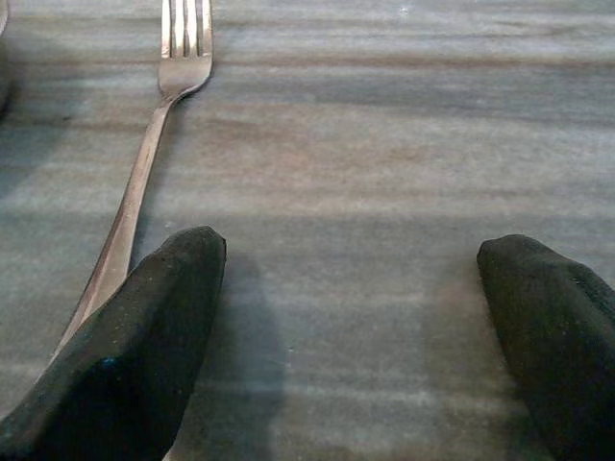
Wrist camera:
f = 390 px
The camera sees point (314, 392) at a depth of 3.2 inches.
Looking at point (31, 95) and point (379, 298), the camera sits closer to point (379, 298).
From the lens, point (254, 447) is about 3.0 inches away.
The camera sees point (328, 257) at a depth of 3.9 inches.
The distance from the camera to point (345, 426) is 3.0 inches.
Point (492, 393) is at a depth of 3.1 inches.
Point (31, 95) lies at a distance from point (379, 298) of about 6.2 inches.
